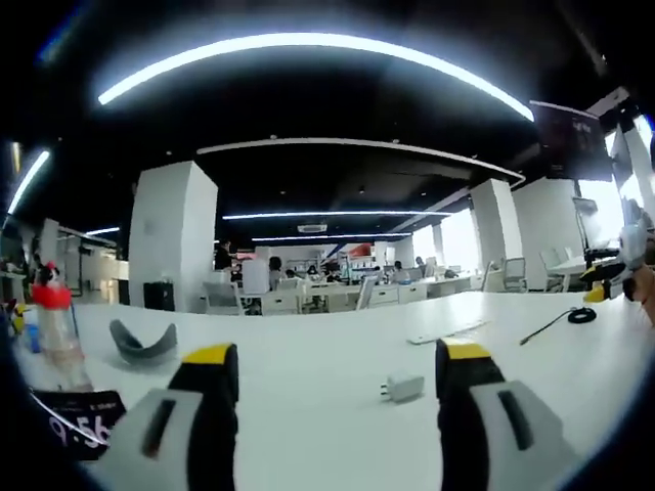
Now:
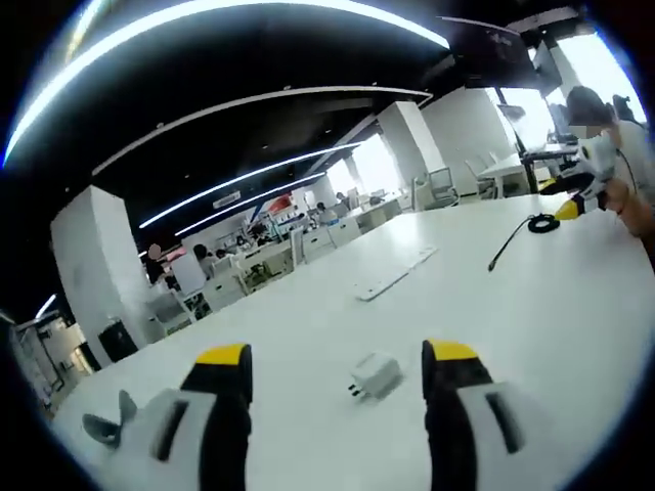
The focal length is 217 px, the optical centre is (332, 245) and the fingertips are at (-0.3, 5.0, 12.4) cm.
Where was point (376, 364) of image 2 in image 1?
[407, 375]
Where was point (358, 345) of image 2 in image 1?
[396, 367]
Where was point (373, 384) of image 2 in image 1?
[398, 391]
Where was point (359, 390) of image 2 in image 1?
[387, 392]
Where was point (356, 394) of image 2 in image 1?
[384, 394]
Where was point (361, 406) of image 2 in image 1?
[385, 406]
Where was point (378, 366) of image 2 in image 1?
[408, 377]
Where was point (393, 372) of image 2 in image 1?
[417, 389]
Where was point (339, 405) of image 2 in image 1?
[365, 400]
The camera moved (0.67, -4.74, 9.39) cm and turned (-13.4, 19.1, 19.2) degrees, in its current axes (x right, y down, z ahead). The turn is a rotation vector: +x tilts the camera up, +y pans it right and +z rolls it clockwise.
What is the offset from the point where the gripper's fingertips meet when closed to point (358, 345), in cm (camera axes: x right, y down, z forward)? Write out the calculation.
In image 1: (396, 367)
Lens distortion: too large to triangulate
Estimated depth ~ 32.0 cm
Right of the camera ~ 4.2 cm
Down from the camera ~ 16.1 cm
Offset = (right, down, depth) - fingertips = (4.2, 16.1, 32.0) - (-0.3, 5.0, 12.4) = (4.5, 11.1, 19.6) cm
Between the fingers? no
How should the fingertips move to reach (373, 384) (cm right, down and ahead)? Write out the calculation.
In image 1: (398, 391)
Lens distortion: significant, but it mostly cancels in the depth
With the camera's turn undone = (398, 391) rotated by (13.4, -19.1, -19.2) degrees = (351, 307)
Disparity in y = 307 - 384 = -77 px
Pixels from centre = 307 - 245 = 62 px
Depth = (focal length * move down - pixels from centre * move ahead) / disparity = (217 * (-4.74) - 62 * 9.39) / (-77) = (-1028.58 - 582.18) / (-77) = -1610.76 / (-77) = 20.9 cm
Right of the camera ~ 4.6 cm
Down from the camera ~ 16.0 cm
Offset = (right, down, depth) - fingertips = (4.6, 16.0, 20.9) - (-0.3, 5.0, 12.4) = (4.9, 11.0, 8.5) cm
Between the fingers? no
